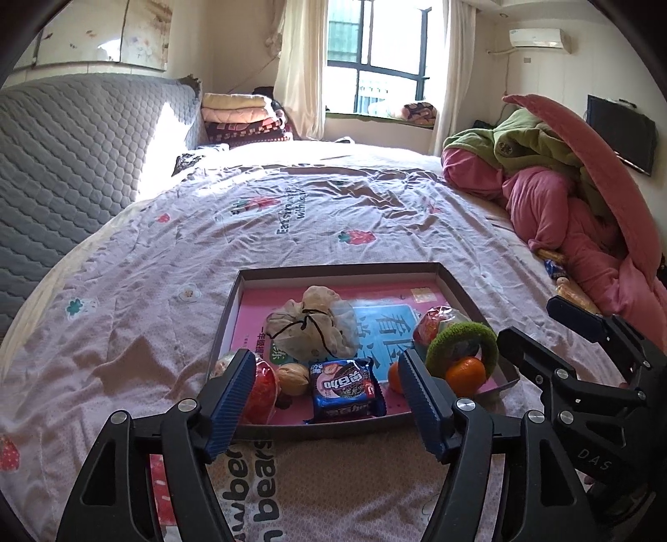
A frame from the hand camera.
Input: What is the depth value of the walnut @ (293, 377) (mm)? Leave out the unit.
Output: 211
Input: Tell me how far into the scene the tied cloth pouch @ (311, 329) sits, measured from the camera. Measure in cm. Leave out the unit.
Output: 24.3
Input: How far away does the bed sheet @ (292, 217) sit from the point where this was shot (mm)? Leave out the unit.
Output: 531
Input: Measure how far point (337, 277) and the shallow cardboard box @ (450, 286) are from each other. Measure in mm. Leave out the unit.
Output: 164
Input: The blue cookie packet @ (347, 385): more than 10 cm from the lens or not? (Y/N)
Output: Y.
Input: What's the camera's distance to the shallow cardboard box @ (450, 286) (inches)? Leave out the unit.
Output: 13.4
